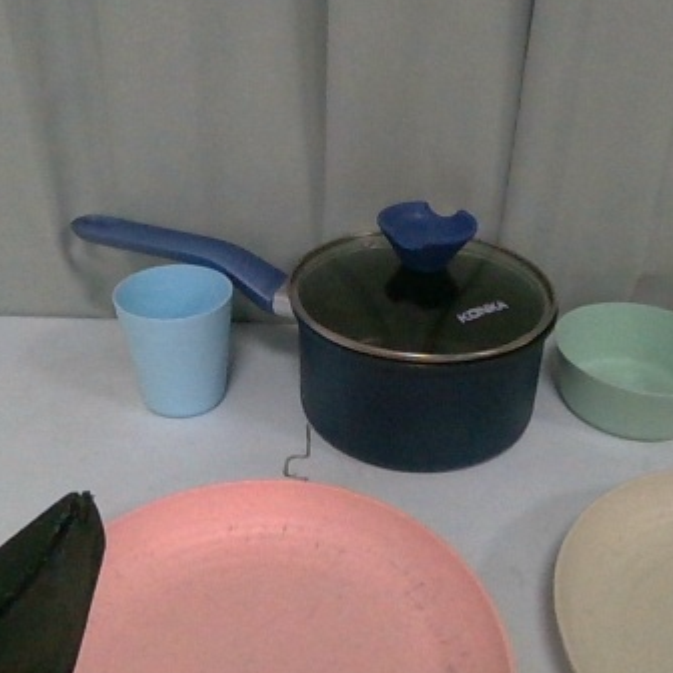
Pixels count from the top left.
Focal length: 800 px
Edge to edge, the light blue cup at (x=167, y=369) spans 0.065 meters.
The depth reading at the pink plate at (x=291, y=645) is 0.384 meters.
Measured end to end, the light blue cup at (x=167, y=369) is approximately 0.103 meters.
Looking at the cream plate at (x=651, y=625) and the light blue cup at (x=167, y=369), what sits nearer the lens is the cream plate.
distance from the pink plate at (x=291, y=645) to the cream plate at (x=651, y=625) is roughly 0.180 meters
